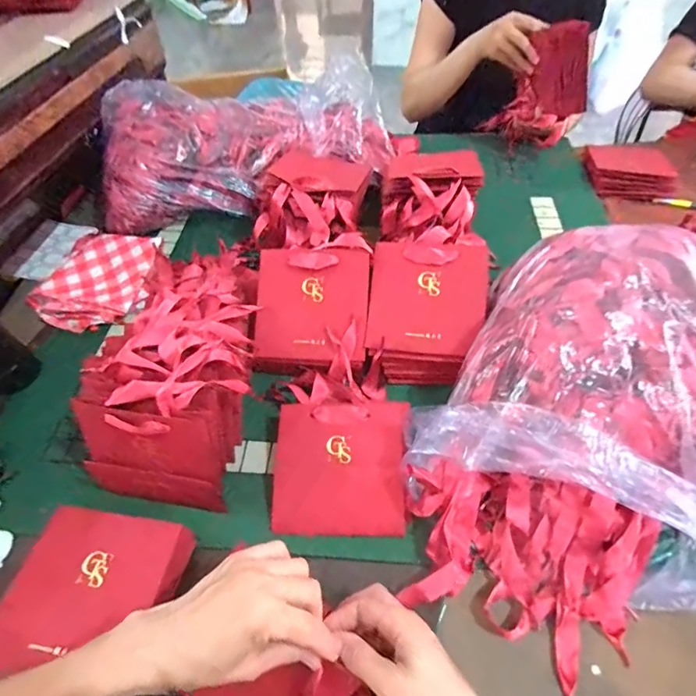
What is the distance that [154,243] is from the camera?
26.84 inches

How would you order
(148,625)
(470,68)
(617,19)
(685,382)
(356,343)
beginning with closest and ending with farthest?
1. (148,625)
2. (685,382)
3. (356,343)
4. (470,68)
5. (617,19)

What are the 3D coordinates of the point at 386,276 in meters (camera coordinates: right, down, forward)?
(0.048, -0.089, 0.553)

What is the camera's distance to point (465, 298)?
21.34 inches

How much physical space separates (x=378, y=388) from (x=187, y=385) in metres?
0.237

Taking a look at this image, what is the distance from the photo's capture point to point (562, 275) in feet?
1.523

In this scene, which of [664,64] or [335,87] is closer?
[335,87]

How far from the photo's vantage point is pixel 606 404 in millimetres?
415

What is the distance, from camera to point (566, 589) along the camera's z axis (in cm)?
41.2

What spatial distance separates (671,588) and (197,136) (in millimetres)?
849

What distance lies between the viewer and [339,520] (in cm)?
47.1

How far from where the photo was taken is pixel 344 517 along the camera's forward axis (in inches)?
18.56

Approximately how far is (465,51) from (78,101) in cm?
69.5

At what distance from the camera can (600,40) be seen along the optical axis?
197.4cm

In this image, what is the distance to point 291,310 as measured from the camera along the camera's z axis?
557 millimetres

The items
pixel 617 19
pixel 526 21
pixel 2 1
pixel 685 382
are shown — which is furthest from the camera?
pixel 617 19

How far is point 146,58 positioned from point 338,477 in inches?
32.76

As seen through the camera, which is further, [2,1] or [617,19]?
[617,19]

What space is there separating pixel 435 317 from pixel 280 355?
0.644 ft

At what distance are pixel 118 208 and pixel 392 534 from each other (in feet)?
2.030

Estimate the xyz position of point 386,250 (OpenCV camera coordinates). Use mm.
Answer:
(48, -123, 559)

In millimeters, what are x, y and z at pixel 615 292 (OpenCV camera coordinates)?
(261, -54, 435)

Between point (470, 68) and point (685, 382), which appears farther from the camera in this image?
point (470, 68)
